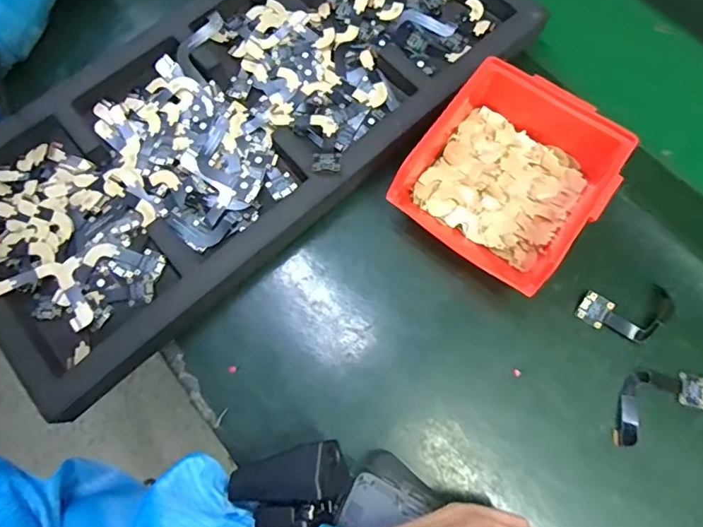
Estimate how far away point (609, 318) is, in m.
0.373
